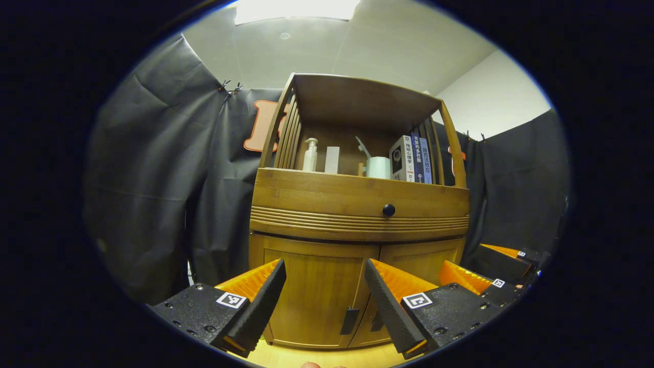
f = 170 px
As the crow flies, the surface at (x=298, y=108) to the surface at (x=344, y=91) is 217 mm.
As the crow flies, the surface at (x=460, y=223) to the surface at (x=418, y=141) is 382 mm.
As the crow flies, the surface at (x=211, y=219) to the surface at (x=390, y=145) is 860 mm.
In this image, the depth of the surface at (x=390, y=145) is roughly 699 mm.
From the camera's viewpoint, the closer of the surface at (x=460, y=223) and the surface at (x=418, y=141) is the surface at (x=460, y=223).
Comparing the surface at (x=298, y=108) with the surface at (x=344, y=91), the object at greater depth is the surface at (x=298, y=108).
